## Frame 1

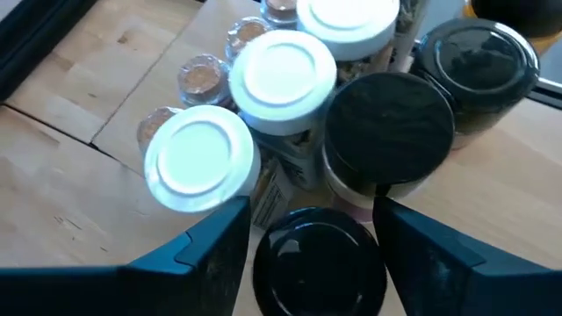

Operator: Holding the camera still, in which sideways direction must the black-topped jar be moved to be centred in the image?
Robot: Left
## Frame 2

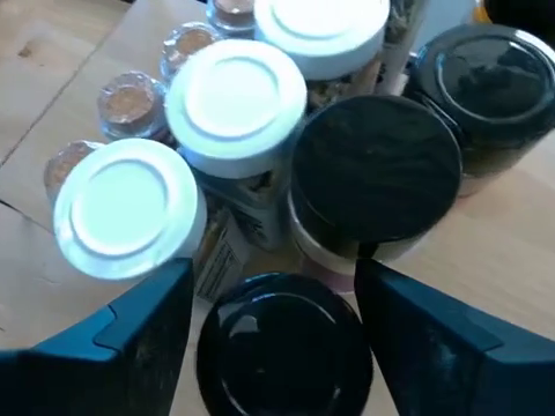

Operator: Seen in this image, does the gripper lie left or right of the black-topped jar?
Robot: Left
